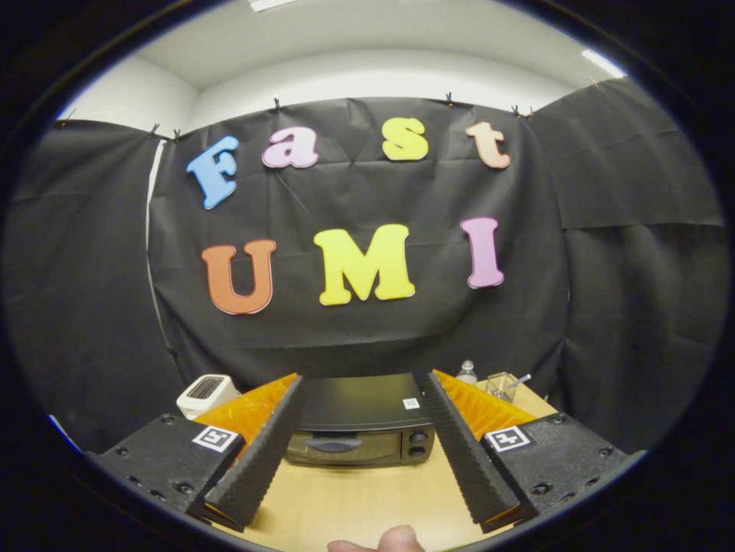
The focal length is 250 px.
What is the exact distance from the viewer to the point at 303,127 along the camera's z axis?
2.829 ft

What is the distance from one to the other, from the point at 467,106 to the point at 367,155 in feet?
2.30

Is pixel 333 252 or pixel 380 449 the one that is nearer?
pixel 380 449

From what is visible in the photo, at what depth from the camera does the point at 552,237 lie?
0.85 meters

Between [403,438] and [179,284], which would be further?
[179,284]

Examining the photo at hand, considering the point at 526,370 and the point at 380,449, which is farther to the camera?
the point at 526,370

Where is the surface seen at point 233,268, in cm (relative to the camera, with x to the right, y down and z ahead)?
(-50.7, -3.3, 83.2)

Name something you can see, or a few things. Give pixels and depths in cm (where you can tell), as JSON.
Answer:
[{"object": "wooden table", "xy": [347, 502]}, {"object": "white toaster", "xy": [207, 394], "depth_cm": 49.1}]

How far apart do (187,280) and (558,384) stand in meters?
1.78

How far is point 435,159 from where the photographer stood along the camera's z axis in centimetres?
88.9

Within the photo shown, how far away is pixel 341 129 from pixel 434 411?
1117 mm

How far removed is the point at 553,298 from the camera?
848mm

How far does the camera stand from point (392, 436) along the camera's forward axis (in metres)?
0.36

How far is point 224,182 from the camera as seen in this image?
84.2cm

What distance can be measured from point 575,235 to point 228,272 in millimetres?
1444

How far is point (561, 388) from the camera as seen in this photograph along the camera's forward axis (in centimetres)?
77.5

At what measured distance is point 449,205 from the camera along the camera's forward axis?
88.2 cm

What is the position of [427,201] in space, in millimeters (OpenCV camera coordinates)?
(230, -329, 887)
